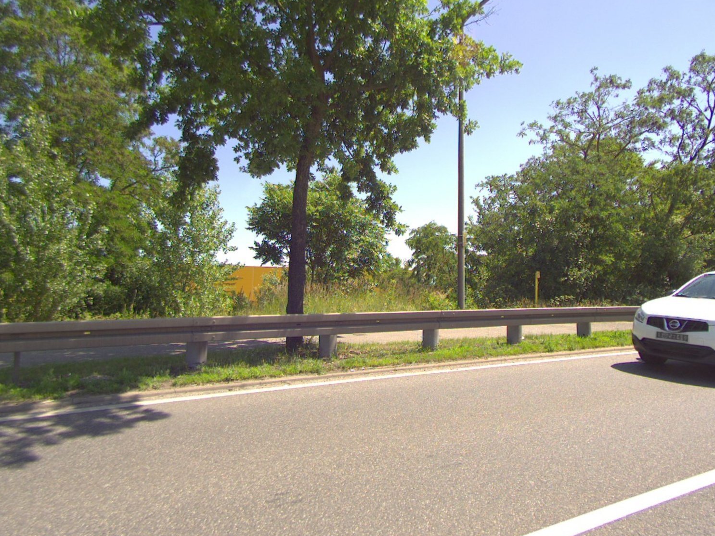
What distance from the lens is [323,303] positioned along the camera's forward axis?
45.7 ft

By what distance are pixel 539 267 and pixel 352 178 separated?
358 inches

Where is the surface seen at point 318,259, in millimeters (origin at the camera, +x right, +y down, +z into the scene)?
(-1508, -309, 18244)

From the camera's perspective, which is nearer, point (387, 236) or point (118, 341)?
point (118, 341)

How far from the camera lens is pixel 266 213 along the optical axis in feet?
60.7

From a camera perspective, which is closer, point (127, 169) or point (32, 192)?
point (32, 192)

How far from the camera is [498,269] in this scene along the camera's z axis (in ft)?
59.5

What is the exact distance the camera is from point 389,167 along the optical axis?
10092 millimetres

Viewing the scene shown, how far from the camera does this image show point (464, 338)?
365 inches

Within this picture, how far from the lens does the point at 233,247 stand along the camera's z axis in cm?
1438

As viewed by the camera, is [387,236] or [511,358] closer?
[511,358]

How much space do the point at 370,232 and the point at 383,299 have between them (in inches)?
178

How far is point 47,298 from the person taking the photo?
10.8 metres

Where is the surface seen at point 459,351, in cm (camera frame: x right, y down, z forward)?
(163, 130, 770)

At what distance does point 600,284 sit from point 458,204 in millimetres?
6927

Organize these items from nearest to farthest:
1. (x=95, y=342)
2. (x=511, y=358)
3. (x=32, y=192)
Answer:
(x=95, y=342), (x=511, y=358), (x=32, y=192)

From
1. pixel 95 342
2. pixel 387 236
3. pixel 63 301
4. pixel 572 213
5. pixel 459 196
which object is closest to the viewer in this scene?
pixel 95 342

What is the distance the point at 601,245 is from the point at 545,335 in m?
8.86

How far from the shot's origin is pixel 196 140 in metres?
7.18

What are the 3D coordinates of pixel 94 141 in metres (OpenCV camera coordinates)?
(-9.00, -4.15, 15.89)

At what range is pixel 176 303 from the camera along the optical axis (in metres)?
12.5

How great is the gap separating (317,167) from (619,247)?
43.1 feet

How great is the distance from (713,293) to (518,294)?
8.04 metres
